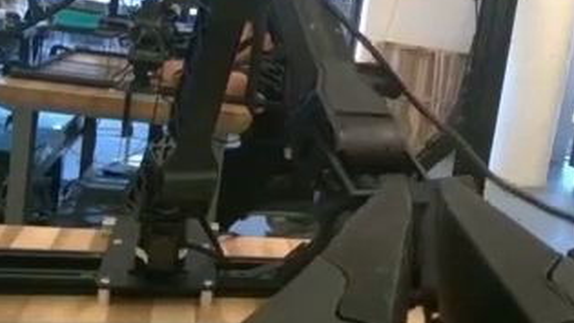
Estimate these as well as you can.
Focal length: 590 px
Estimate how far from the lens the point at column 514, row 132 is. 4113 millimeters
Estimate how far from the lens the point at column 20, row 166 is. 1879 millimeters
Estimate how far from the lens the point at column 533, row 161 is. 4152 millimeters
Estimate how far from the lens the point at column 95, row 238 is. 823 millimeters
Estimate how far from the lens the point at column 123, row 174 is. 3012 millimeters
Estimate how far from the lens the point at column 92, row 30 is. 2333 millimeters
